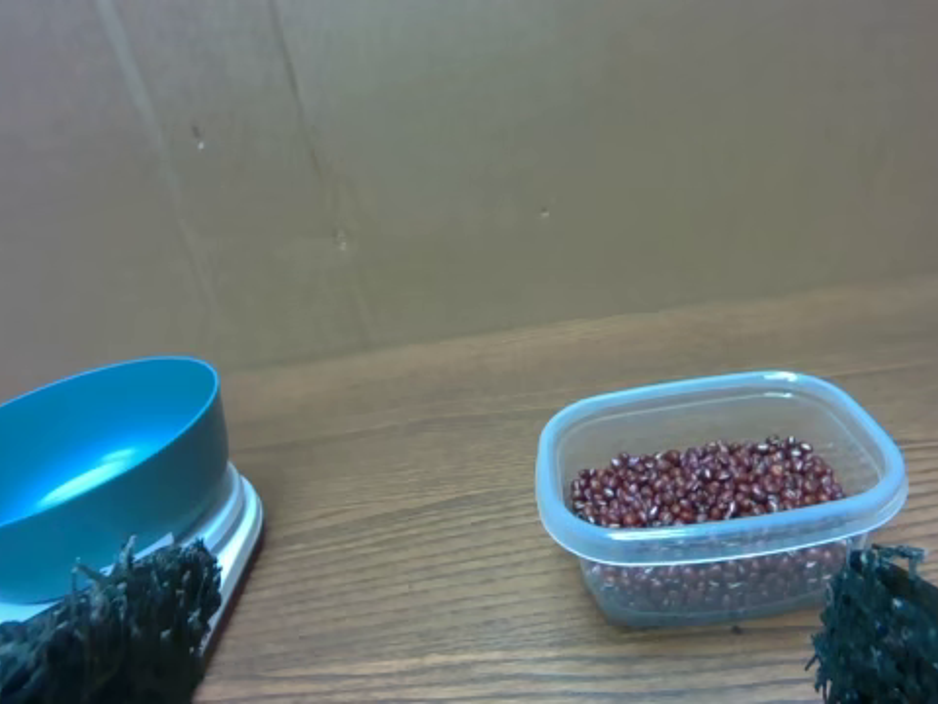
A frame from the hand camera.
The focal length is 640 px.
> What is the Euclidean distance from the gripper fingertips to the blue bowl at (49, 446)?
approx 17.1 inches
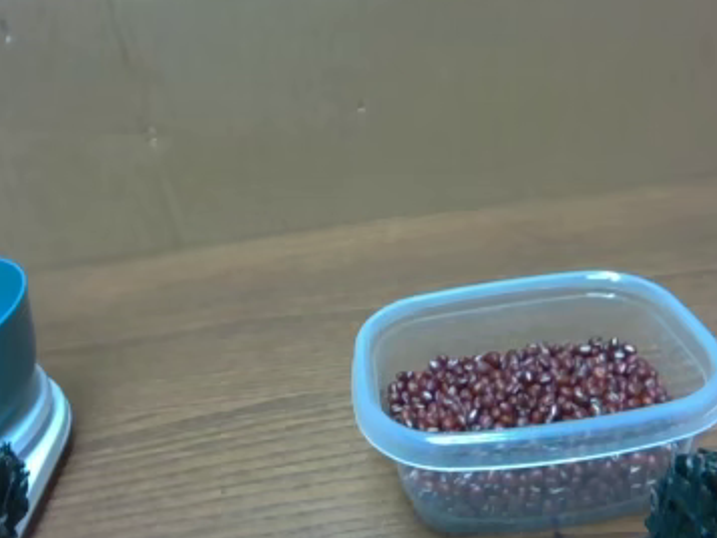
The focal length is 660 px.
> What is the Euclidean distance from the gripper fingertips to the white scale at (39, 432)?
approx 13.1 inches
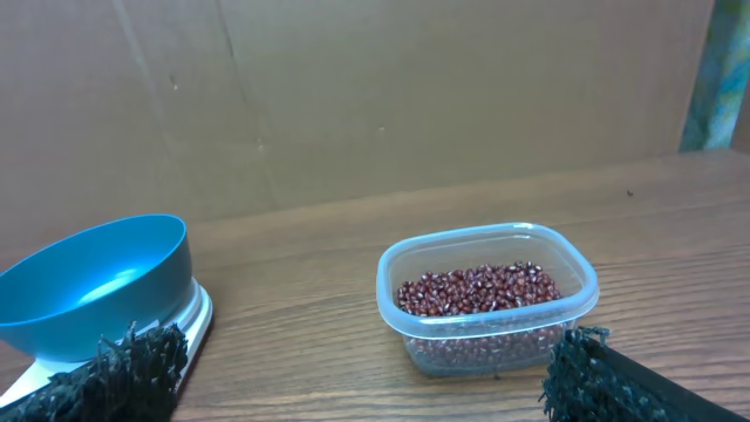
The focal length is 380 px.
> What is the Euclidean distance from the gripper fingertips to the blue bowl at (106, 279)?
approx 17.0 inches
